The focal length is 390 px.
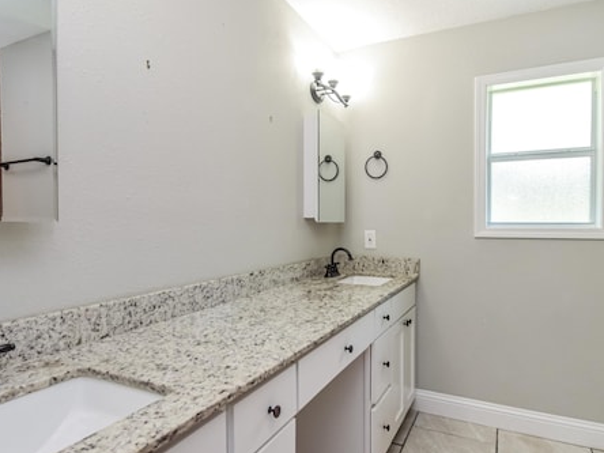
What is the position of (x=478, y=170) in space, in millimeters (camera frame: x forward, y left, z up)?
(2288, -1038, 326)

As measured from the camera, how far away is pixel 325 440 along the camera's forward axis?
171 cm

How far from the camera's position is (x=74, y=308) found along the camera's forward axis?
1035mm

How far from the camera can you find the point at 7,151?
899 mm

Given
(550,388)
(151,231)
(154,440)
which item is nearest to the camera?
(154,440)

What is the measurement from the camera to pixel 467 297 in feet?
7.64

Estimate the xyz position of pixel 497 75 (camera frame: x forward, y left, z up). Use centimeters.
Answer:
(227, -113, 87)

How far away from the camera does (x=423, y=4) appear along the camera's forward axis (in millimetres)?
2120

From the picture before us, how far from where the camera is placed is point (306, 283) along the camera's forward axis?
82.5 inches

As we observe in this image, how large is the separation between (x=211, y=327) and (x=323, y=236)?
1.36 metres

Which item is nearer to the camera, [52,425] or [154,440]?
[154,440]

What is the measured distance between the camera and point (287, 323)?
1.26 meters

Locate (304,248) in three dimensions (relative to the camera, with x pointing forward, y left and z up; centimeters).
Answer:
(226, -1, -13)

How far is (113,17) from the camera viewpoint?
1.15 m

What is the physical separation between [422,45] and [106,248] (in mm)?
2221

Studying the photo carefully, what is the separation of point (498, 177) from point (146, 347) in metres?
2.15

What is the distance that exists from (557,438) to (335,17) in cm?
267

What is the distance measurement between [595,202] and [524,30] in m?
1.04

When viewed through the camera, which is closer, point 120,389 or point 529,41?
point 120,389

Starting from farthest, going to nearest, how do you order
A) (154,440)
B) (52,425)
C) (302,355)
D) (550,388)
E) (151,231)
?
(550,388) → (151,231) → (302,355) → (52,425) → (154,440)

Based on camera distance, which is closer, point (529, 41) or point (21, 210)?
point (21, 210)

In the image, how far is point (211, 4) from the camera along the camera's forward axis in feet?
5.08

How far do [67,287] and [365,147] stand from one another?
79.8 inches
